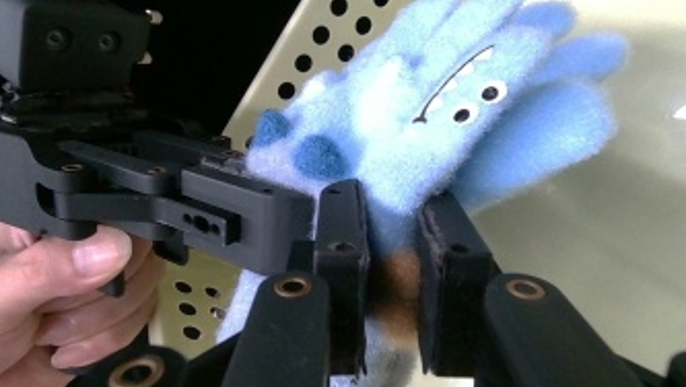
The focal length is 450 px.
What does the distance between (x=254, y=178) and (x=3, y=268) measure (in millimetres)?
94

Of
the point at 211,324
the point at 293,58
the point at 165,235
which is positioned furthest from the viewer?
the point at 211,324

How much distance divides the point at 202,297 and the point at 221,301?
0.010 m

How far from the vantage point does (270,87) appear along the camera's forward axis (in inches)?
8.25

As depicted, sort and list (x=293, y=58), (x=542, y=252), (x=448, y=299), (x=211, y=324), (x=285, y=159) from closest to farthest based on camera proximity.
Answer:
(x=448, y=299), (x=285, y=159), (x=542, y=252), (x=293, y=58), (x=211, y=324)

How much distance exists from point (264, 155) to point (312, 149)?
0.077 ft

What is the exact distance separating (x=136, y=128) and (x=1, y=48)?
0.053 m

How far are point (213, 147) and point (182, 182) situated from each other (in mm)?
47

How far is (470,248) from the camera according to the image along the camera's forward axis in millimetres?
68

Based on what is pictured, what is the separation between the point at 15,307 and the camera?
0.147 m

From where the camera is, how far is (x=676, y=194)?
0.465 feet

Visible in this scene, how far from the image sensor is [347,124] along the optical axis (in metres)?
0.109

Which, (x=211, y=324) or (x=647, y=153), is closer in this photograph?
(x=647, y=153)

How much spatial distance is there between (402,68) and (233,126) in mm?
131

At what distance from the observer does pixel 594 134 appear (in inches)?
2.93

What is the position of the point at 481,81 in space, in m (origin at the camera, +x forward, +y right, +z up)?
(0.085, 0.026, 0.021)

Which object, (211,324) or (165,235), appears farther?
(211,324)

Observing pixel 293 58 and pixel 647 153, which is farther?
pixel 293 58

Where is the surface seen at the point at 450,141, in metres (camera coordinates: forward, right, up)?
(0.084, 0.020, 0.010)

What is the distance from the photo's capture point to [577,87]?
0.259ft

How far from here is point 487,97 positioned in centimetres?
8.5

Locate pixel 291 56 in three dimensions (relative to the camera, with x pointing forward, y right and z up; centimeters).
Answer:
(20.6, -2.4, 6.4)

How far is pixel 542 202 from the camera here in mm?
178
